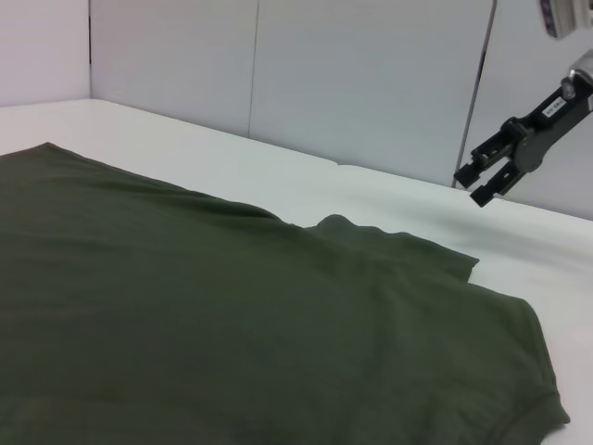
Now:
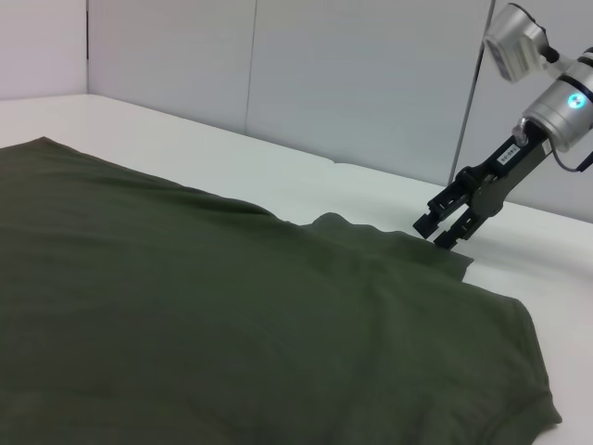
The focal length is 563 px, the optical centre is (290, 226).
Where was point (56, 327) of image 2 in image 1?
[65, 333]
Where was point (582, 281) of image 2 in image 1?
[587, 280]
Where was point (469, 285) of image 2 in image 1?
[474, 285]
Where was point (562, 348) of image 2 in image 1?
[569, 347]
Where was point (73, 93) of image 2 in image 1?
[76, 98]
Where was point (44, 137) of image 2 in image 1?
[48, 143]
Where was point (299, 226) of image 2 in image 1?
[304, 229]
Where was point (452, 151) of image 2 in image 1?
[456, 148]
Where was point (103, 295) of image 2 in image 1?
[110, 300]
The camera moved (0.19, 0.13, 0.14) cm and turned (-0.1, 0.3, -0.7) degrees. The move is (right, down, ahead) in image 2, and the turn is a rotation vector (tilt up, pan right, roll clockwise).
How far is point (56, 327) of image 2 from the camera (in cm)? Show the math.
Same point in image 1: (65, 333)
Lens distortion: small
Without the rotation = (65, 333) rotated by (0.1, -0.3, 0.7) degrees = (60, 329)
Parallax in x = 60 − 56 = 4 px, too small to triangulate
Depth ≈ 40.2 cm
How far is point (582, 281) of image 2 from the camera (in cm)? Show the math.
Same point in image 1: (587, 280)
Lens distortion: small
Without the rotation = (587, 280) rotated by (0.1, -0.3, 0.7) degrees = (583, 282)
Parallax in x = 583 − 582 = 1 px, too small to triangulate
Depth ≈ 60.2 cm
